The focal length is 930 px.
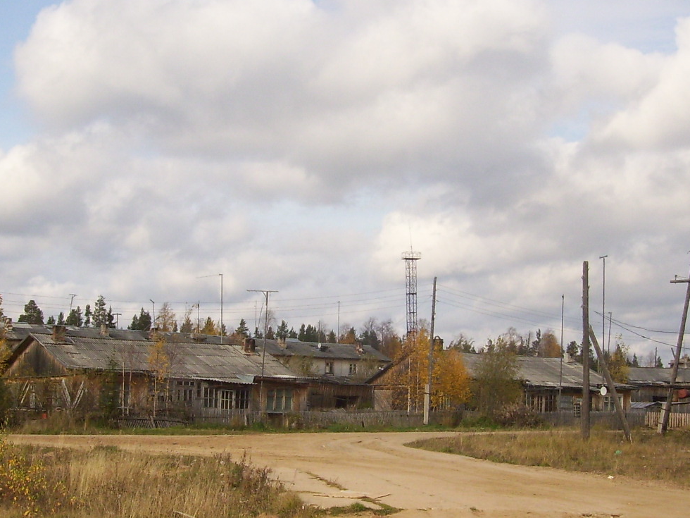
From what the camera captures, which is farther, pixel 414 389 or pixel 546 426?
pixel 414 389

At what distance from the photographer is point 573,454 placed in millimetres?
30350

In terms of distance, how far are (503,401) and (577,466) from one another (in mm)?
37203

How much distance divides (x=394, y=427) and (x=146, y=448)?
85.6ft

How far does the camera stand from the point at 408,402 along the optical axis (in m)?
68.1

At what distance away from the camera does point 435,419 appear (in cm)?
5794

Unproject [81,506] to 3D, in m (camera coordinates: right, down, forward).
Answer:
(-3.96, 3.77, 14.45)

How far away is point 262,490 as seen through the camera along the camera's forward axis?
57.5 ft

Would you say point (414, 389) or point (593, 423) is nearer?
point (593, 423)

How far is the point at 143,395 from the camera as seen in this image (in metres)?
52.5

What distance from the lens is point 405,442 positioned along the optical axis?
133 ft

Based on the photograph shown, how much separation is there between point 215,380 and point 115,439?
67.4 feet

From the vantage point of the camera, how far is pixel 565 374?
7717 centimetres

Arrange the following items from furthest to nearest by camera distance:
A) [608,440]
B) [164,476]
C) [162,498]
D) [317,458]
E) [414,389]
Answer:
[414,389]
[608,440]
[317,458]
[164,476]
[162,498]

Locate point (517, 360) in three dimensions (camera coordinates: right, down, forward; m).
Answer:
(13.90, 8.19, 73.21)

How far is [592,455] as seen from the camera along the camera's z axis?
98.8ft

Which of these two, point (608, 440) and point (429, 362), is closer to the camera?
point (608, 440)

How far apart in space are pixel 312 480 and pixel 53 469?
19.5 ft

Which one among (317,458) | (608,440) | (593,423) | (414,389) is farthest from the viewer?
(414,389)

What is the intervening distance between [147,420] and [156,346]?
5806mm

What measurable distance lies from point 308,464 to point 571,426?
30727mm

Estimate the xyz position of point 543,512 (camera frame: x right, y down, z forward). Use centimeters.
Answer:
(350, 449, 1593)

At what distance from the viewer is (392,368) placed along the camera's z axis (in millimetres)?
74362
